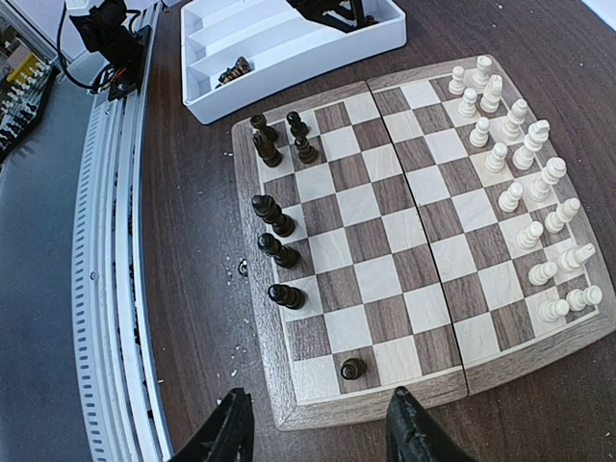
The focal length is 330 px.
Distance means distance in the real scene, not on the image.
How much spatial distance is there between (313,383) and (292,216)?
0.132 metres

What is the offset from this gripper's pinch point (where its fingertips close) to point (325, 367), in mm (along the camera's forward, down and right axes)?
(129, 45, 8)

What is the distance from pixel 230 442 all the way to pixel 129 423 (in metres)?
0.299

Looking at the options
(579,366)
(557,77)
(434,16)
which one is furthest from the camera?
(434,16)

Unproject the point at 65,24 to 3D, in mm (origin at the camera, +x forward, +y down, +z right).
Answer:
(504, -475, -575)

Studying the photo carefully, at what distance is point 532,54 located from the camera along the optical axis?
0.291 meters

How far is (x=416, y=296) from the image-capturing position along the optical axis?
0.221 meters

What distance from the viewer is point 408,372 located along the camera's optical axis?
205 mm

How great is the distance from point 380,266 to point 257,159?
0.148 m

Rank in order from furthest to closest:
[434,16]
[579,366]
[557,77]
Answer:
[434,16]
[557,77]
[579,366]

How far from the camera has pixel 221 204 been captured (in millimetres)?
318

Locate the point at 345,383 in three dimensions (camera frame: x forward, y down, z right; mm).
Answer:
(213, 109, 23)

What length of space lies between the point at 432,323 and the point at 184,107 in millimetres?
382

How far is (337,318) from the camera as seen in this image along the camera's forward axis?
0.757ft

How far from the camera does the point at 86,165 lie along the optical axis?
407 millimetres

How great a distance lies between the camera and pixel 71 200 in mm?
389

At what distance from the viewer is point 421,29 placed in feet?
1.112

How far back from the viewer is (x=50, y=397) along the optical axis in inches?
11.52

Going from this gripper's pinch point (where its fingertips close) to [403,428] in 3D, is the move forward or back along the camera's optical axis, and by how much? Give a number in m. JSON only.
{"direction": "back", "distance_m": 0.022}

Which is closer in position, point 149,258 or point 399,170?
point 399,170

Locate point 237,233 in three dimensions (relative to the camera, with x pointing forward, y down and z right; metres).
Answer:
(0.303, 0.004, -0.071)

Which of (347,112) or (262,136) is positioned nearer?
(262,136)

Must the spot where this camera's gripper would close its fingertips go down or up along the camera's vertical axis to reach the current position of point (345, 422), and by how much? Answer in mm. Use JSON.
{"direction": "down", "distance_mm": 82}

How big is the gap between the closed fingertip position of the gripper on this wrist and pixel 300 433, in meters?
0.177

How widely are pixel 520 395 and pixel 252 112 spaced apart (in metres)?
0.381

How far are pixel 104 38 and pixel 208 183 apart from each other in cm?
33.9

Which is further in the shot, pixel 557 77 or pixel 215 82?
pixel 215 82
